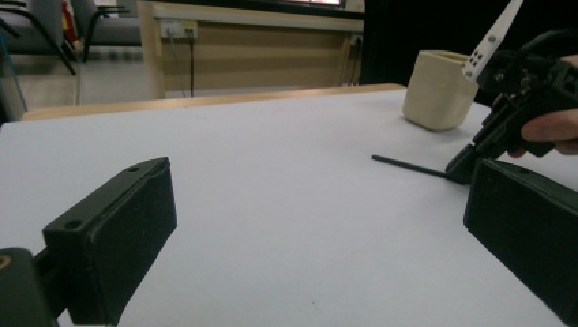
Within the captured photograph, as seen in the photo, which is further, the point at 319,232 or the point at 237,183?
the point at 237,183

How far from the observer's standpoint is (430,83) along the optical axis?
440mm

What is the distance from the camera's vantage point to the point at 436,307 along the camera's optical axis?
190mm

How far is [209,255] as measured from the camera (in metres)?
0.206

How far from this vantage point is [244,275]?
195 millimetres

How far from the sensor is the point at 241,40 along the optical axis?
1.580m

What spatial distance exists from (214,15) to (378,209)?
1.479m

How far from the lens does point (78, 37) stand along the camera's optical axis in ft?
10.490

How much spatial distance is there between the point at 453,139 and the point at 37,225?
1.619ft

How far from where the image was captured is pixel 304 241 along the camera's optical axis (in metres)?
0.228

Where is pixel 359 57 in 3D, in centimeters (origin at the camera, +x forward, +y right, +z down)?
(193.4, 45.9, -69.4)

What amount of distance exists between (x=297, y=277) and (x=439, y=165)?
257 mm

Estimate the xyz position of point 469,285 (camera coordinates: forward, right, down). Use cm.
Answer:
(20.8, 12.8, 8.6)

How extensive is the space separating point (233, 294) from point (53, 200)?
6.67 inches

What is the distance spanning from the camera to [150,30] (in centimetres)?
147.7

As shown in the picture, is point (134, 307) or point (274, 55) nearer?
point (134, 307)

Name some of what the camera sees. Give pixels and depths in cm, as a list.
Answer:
- rod (409, 165): 35.1 cm
